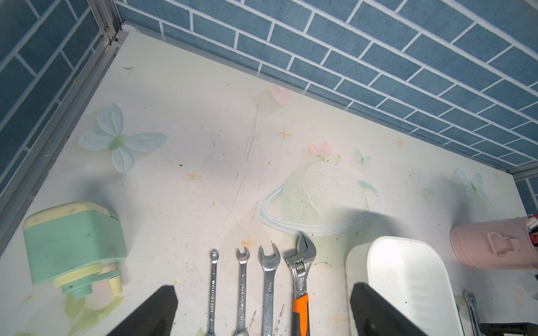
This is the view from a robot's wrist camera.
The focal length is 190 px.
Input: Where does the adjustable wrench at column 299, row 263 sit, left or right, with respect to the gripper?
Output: Right.
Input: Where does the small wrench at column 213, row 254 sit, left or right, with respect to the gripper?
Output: Left.
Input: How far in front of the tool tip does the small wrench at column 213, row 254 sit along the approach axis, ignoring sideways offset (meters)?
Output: 0.143 meters.
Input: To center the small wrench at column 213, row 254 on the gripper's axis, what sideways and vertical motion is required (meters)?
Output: Left: 0.074 meters, down: 0.135 meters.
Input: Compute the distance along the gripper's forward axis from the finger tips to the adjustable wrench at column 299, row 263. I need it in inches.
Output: 6.0 inches.
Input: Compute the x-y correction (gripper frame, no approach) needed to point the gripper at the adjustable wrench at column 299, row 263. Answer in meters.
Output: Right: 0.059 meters, down: 0.163 meters.
